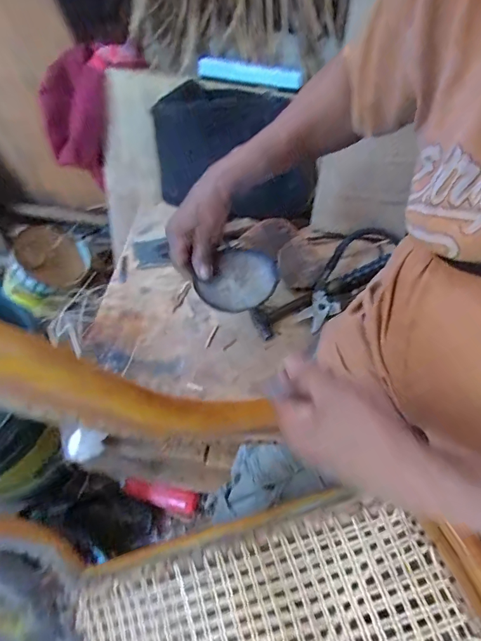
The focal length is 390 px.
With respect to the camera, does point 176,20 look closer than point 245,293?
No

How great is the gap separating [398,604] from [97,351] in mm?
444

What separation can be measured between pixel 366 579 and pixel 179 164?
0.619 m

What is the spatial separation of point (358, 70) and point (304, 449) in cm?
35.2

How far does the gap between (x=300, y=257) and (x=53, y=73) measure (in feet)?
1.693

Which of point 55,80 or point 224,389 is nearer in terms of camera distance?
point 224,389

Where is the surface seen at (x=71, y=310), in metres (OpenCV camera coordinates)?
(-0.376, -0.022, 0.860)

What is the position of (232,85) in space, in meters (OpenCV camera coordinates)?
(-0.013, -0.388, 0.639)

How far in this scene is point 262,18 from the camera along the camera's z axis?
24.59 inches

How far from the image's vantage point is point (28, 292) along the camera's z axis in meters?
0.861

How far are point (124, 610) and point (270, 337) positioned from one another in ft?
1.154

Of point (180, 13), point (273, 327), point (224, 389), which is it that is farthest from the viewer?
point (180, 13)

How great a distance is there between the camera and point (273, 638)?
329mm

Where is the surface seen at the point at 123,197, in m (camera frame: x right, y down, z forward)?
(-0.230, -0.242, 0.760)

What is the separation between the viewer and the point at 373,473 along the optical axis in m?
0.256

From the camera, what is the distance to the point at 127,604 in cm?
37.3

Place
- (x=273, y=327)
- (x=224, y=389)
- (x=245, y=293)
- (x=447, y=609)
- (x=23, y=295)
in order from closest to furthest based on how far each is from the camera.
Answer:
1. (x=447, y=609)
2. (x=245, y=293)
3. (x=224, y=389)
4. (x=273, y=327)
5. (x=23, y=295)

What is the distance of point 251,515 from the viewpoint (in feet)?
1.269

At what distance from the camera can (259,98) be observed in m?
0.619

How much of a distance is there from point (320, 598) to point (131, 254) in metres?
0.524

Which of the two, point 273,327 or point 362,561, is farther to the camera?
point 273,327

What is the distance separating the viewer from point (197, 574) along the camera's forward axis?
1.189ft

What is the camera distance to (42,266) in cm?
88.3
